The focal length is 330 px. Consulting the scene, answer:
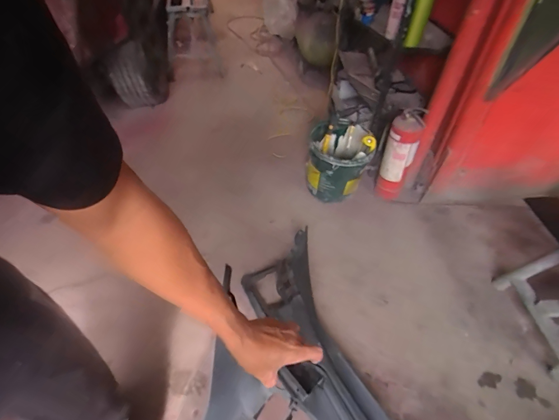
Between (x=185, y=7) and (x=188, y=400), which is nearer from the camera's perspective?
(x=188, y=400)

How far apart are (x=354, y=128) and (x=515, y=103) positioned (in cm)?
65.5

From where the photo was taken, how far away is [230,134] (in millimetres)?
2164

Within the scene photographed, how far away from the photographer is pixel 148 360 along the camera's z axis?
45.52 inches

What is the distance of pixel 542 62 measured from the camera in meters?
1.253

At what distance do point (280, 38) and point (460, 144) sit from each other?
1738 mm

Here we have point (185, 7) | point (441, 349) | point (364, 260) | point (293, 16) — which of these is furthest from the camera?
point (293, 16)

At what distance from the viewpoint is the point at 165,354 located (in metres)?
1.177

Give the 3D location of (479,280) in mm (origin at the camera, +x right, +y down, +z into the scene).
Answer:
(810, 287, 1349)

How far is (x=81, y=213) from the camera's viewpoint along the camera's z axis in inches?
12.21

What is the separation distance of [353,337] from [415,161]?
0.907 m

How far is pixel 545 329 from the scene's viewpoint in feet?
3.817

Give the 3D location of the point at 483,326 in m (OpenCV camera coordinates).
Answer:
(0.758, 0.431, 1.237)

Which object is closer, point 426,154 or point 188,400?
point 188,400

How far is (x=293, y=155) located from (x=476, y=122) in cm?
87.7

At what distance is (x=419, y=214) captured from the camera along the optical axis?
1.571 meters

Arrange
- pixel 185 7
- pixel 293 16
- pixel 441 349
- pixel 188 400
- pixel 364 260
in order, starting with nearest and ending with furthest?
pixel 188 400 → pixel 441 349 → pixel 364 260 → pixel 185 7 → pixel 293 16

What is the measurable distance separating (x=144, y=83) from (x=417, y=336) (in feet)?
6.206

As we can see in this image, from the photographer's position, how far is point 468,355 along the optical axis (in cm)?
116.6

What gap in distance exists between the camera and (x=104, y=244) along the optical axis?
0.361m

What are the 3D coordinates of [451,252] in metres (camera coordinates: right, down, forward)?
(0.743, 0.183, 1.440)

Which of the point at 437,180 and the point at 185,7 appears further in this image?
the point at 185,7

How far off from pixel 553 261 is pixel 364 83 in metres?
1.138
